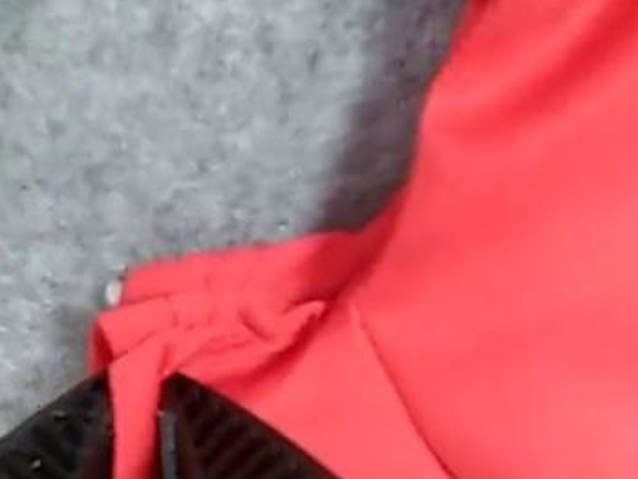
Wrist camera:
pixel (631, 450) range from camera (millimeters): 134
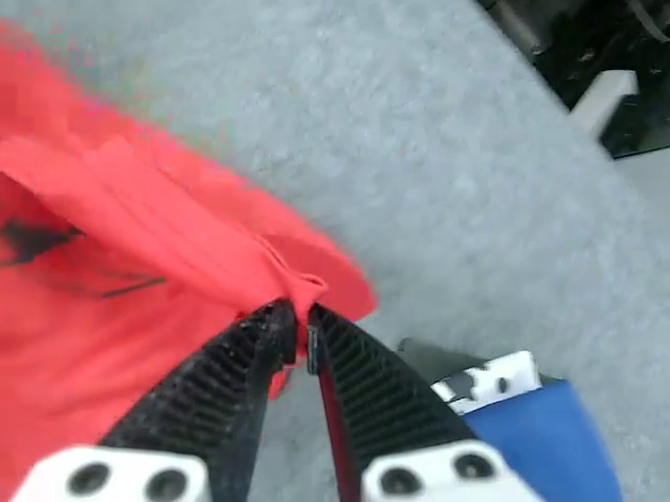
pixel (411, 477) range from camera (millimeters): 74
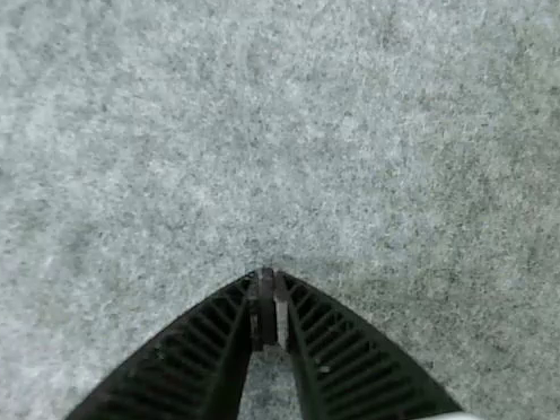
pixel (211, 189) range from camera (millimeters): 126
